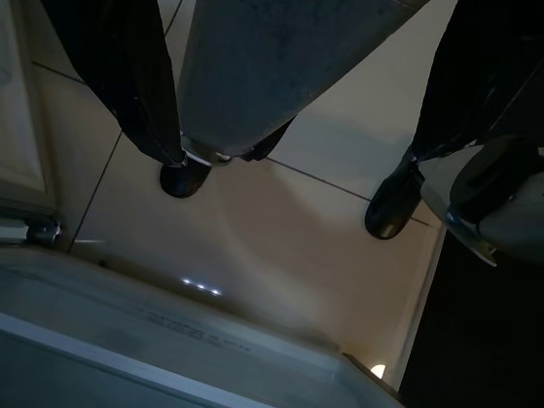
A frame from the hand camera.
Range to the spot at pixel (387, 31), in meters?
0.12
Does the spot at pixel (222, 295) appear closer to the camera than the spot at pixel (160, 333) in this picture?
no
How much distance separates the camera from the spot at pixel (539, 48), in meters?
0.07
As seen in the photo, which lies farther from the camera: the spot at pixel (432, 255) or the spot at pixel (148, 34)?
spot at pixel (432, 255)
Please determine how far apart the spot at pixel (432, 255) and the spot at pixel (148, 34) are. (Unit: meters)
0.66
